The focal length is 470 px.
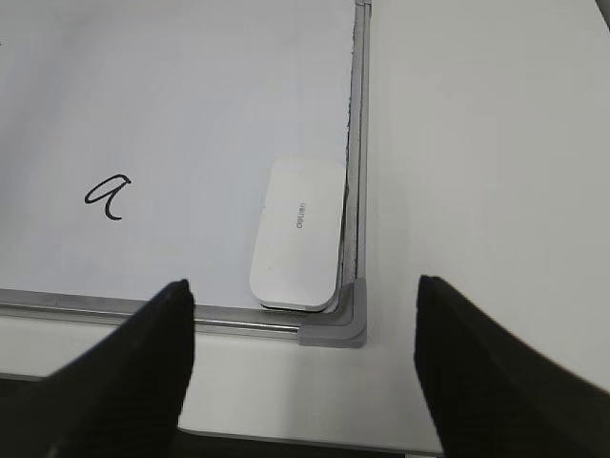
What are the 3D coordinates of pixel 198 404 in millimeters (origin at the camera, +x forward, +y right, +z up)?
(317, -73, -129)

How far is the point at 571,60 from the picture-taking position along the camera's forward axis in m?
0.52

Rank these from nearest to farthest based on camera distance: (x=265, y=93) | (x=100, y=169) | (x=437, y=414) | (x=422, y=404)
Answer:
(x=437, y=414) → (x=422, y=404) → (x=100, y=169) → (x=265, y=93)

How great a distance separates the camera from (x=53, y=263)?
14.76 inches

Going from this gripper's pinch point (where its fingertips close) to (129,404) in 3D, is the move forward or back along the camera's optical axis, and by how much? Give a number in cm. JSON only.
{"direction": "back", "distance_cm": 4.2}

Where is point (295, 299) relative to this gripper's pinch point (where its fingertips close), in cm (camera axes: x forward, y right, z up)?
(19.8, -0.7, -3.4)

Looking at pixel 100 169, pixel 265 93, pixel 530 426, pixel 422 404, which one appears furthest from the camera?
pixel 265 93

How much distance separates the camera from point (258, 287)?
325 millimetres

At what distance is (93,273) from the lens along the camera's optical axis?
14.51 inches

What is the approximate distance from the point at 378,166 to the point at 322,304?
0.545 feet

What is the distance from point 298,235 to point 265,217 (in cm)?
3.2

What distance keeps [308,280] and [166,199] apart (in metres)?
0.16

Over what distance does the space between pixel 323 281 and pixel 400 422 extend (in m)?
0.10

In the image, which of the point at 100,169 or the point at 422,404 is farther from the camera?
the point at 100,169

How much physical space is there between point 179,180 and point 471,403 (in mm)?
370

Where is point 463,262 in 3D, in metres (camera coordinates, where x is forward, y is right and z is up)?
(0.373, 0.124, -0.041)

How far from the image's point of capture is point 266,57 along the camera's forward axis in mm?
523

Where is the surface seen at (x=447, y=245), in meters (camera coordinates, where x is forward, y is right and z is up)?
(0.383, 0.115, -0.028)

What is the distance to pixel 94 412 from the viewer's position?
2.64 inches

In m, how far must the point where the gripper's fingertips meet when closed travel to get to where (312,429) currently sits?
0.22

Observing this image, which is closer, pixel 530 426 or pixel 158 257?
pixel 530 426

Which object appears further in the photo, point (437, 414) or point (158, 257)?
point (158, 257)

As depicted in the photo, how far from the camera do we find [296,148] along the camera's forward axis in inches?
17.37

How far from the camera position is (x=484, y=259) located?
375mm

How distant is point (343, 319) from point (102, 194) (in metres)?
0.24

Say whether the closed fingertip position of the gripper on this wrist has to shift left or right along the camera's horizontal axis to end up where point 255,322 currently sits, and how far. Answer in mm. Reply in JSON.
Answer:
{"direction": "left", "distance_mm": 36}

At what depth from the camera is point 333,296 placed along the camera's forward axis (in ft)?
1.06
